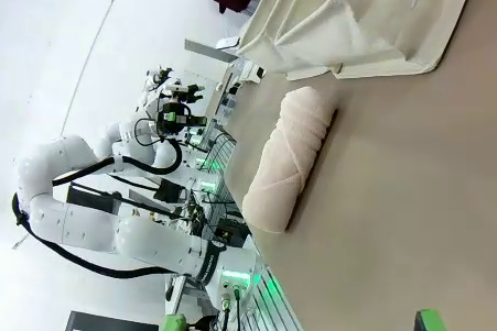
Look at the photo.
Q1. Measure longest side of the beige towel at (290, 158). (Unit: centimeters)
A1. Approx. 21.6 cm.

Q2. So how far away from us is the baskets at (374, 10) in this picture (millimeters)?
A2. Approx. 340 mm.

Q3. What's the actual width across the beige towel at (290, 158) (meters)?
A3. Approx. 0.079 m.

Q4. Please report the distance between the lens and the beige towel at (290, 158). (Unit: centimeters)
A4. Approx. 55.5 cm.

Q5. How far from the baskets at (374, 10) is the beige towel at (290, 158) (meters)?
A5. Approx. 0.258 m.

